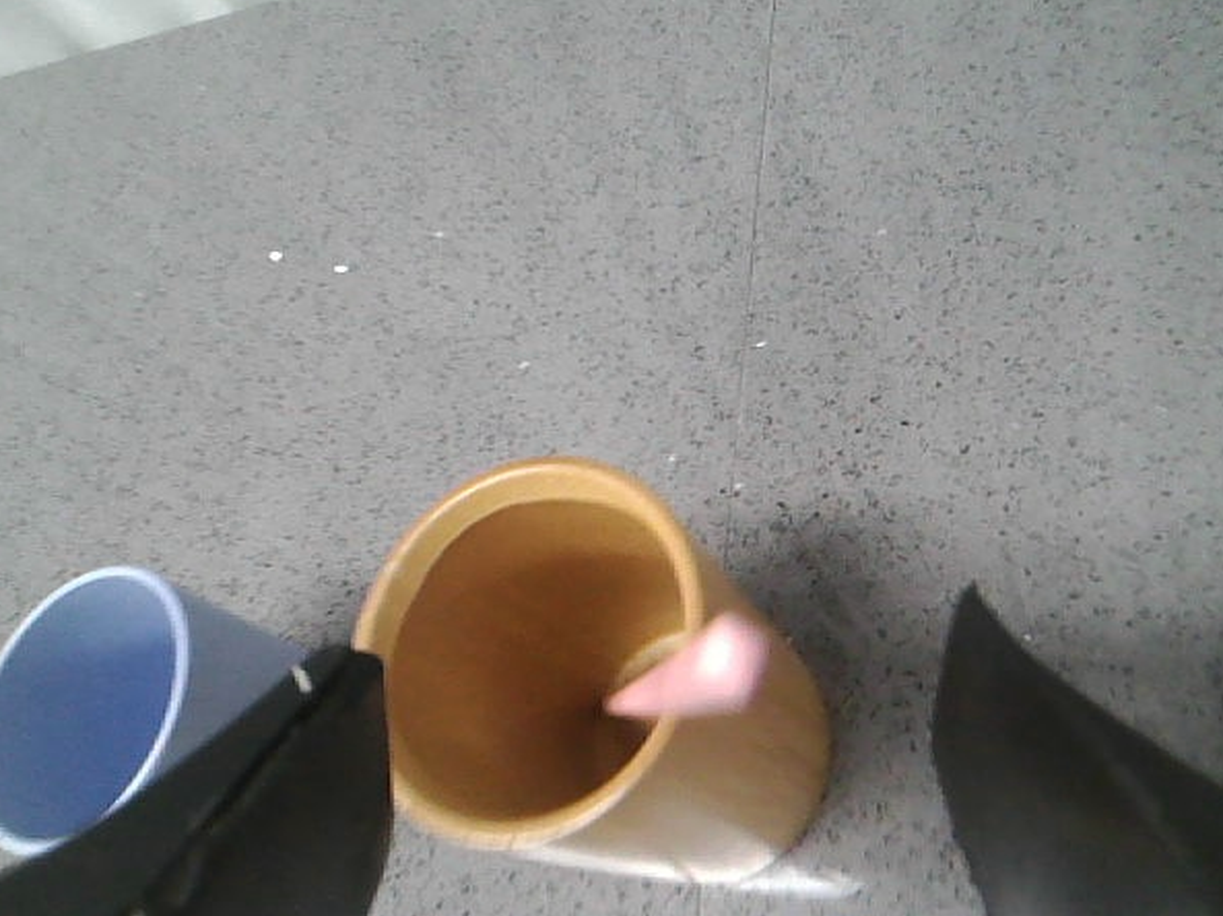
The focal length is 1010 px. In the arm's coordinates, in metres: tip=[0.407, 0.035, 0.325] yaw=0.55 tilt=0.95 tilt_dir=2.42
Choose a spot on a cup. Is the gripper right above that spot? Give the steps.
Cup: at (551, 578)
Going straight down, the gripper lands at: (948, 899)
Gap right in the picture ~ -0.074 m
Gap up in the picture ~ 0.070 m
Picture right, in the arm's axes = (cos(yaw), sin(yaw)) = (cos(0.55), sin(0.55)) = (0.853, 0.523)
Picture up, in the arm's axes = (-sin(yaw), cos(yaw)) = (-0.523, 0.853)
Move = gap right * picture right + gap up * picture up = -0.074 * (0.853, 0.523) + 0.070 * (-0.523, 0.853) = (-0.100, 0.021) m
Target = tip + move = (0.407, 0.035) + (-0.100, 0.021) = (0.307, 0.056) m
Distance to move = sqrt((-0.100)**2 + 0.021**2) = 0.102 m
Lined up (within 0.02 m)? 0.102 >= 0.02, so no
